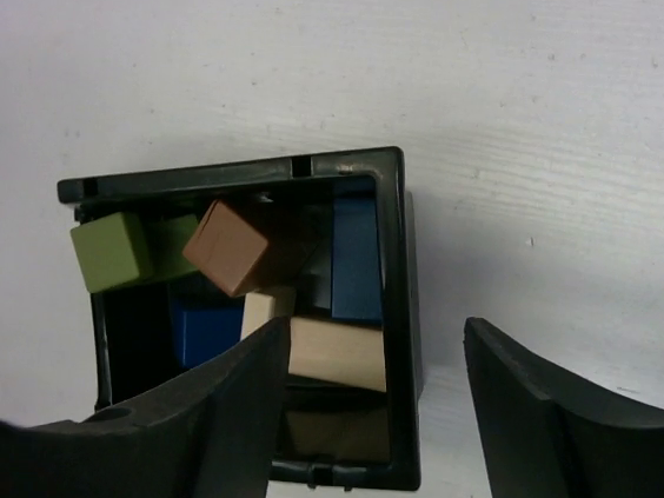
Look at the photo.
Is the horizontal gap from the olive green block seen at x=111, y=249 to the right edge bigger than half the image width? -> yes
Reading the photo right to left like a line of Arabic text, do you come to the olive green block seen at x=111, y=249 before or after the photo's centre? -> after
